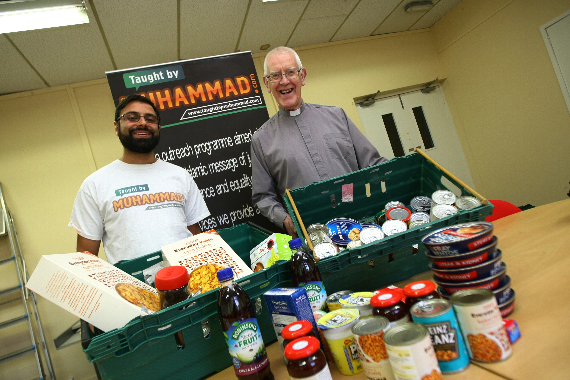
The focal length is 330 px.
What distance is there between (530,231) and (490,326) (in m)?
1.01

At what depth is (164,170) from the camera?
1.93 meters

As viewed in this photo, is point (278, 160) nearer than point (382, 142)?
Yes

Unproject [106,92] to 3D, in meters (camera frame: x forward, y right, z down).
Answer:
(3.80, -2.03, -1.11)

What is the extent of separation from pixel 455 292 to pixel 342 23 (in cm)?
413

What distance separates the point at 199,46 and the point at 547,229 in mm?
3585

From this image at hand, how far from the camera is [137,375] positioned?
84 cm

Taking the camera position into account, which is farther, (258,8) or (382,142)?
(382,142)

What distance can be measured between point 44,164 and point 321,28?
354 centimetres

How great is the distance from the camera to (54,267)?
96 cm

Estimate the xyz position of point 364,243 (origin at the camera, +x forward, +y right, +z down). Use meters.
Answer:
(1.25, 0.30, 0.20)

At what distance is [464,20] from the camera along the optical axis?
4.59 m

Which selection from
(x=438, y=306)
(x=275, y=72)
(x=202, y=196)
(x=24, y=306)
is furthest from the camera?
(x=24, y=306)

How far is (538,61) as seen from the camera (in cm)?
403

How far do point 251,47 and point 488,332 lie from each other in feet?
13.5

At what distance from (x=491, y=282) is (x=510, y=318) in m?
0.11

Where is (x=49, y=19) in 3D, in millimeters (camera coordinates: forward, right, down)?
(2723, -1917, -1386)

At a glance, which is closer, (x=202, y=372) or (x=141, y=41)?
(x=202, y=372)

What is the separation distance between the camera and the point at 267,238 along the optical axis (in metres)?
1.30

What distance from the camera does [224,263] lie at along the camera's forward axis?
46.3 inches

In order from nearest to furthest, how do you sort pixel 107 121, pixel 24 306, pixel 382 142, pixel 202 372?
pixel 202 372 → pixel 24 306 → pixel 107 121 → pixel 382 142

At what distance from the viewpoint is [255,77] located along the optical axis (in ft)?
9.19

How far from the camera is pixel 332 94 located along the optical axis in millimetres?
4652
